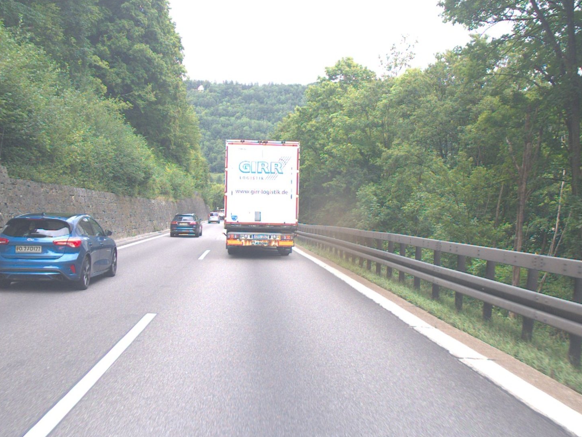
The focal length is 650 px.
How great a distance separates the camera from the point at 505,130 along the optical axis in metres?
22.3

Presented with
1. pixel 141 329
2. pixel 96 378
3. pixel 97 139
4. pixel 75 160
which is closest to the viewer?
pixel 96 378

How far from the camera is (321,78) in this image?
211 feet

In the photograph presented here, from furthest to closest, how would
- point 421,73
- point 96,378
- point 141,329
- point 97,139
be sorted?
point 421,73 > point 97,139 > point 141,329 > point 96,378

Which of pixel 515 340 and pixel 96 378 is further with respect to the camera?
pixel 515 340

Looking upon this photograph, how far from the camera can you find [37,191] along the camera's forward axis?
21.5 m

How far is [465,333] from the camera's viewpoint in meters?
9.10

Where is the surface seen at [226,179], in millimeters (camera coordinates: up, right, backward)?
(1233, -2141, -21650)

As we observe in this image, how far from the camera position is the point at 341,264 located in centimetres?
2124

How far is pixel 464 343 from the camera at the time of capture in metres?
8.28

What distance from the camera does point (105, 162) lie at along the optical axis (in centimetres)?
3321

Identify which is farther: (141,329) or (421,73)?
(421,73)

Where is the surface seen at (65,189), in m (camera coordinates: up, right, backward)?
(1.09, -8.84, -25.13)

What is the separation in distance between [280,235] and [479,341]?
13.7m

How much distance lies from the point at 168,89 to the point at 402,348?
6887cm

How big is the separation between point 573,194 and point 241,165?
10.2 m

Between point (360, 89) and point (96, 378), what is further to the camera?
point (360, 89)

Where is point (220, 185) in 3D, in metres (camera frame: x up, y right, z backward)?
(1.05, -2.38, -21.65)

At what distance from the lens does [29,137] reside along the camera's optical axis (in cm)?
2117

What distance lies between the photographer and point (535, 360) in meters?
7.28

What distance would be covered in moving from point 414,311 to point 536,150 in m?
10.0

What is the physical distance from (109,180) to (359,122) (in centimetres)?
3117

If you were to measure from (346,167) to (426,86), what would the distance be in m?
14.8
